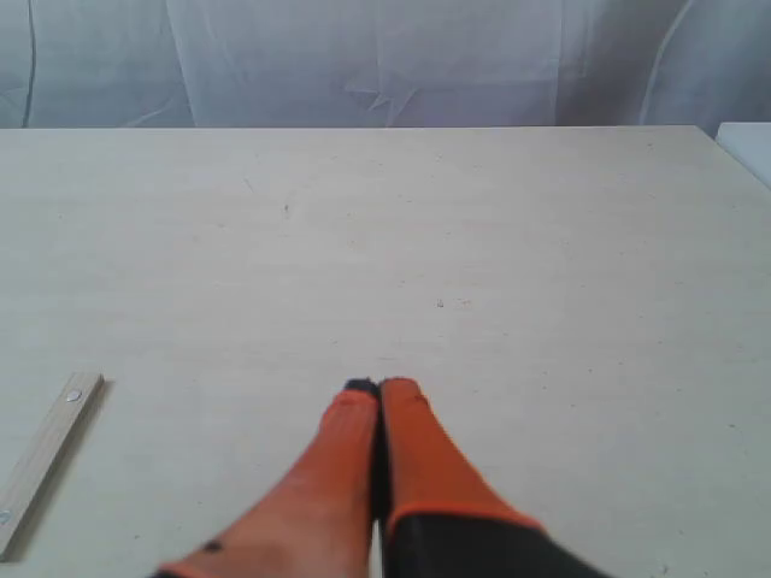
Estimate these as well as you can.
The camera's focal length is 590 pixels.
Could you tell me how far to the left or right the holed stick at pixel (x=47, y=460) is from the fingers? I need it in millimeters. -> Looks like 173 millimeters to the left.
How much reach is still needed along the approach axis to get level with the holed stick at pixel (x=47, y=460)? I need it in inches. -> 6.2 inches or so.
